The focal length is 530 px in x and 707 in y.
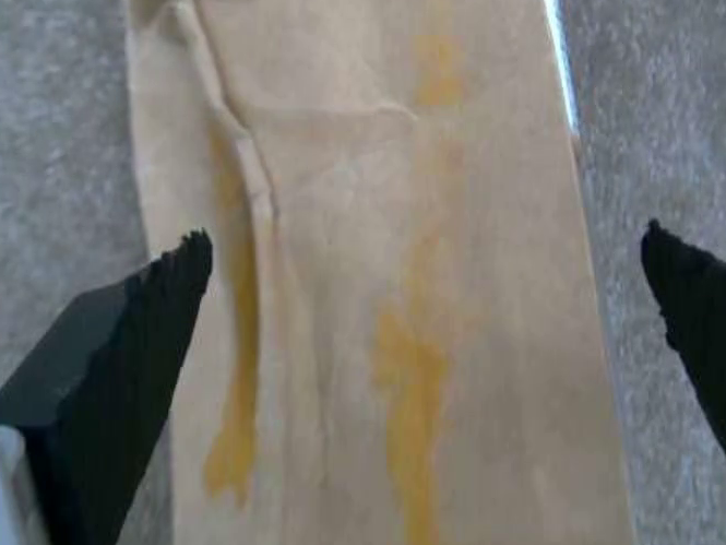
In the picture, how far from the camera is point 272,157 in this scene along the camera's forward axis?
153 millimetres

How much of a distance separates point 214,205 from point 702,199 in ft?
0.629

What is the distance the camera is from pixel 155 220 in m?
0.163

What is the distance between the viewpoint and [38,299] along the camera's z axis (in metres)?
0.161

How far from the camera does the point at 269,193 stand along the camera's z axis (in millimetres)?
154

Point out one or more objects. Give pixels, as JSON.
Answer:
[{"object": "flat brown paper bag", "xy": [387, 221]}]

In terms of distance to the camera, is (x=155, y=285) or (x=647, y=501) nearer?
(x=155, y=285)

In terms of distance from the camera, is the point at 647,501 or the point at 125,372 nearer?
the point at 125,372

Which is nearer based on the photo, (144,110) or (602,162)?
(144,110)

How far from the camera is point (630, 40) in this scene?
211 millimetres

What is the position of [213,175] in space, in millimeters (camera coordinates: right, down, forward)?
(-43, -21, 157)

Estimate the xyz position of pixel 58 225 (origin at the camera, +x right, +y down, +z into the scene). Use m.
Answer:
(-0.092, -0.011, 0.164)

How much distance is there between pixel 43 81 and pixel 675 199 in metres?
0.230

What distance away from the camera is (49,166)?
0.540 feet

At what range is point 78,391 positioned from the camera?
77 mm

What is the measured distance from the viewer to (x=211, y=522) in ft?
0.502

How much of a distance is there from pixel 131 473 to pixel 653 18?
228mm

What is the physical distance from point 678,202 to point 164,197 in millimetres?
194
